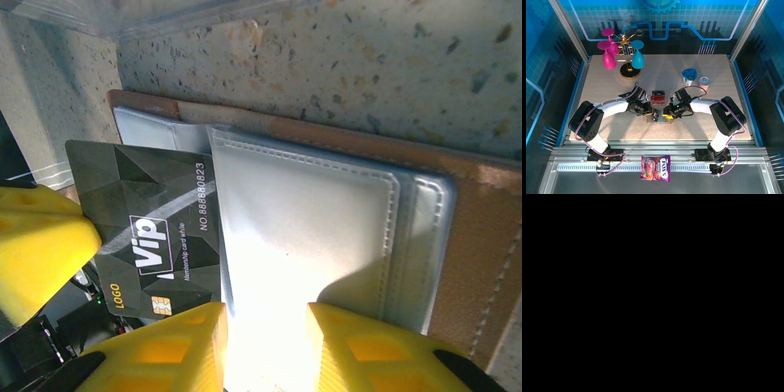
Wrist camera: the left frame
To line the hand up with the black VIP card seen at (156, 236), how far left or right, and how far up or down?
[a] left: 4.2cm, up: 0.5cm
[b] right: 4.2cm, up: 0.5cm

a

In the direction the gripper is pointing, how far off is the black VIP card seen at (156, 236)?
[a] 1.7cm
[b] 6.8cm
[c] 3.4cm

c

